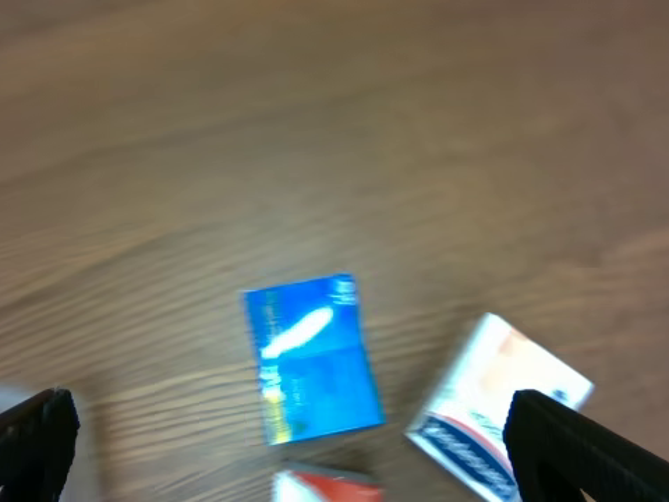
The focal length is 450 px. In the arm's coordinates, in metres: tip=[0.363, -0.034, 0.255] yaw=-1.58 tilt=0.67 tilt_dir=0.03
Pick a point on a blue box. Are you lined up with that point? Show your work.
Blue box: pixel (314, 375)
Where the gripper would land if it went straight down: (297, 375)
Gap right in the image ≈ 0.012 m
Gap up in the image ≈ -0.001 m
Image right, in the arm's axes = (cos(yaw), sin(yaw)) = (cos(-1.58), sin(-1.58)) = (-0.009, -1.000)
Image up, in the arm's axes = (-sin(yaw), cos(yaw)) = (1.000, -0.009)
Move = gap right × image right + gap up × image up = 0.012 × (-0.009, -1.000) + (-0.001) × (1.000, -0.009) = (-0.001, -0.012) m
Target = tip + move = (0.363, -0.034) + (-0.001, -0.012) = (0.362, -0.046) m
Distance to move = √((-0.001)² + (-0.012)²) = 0.012 m
Lined up (within 0.02 m)? 0.012 < 0.02, so yes
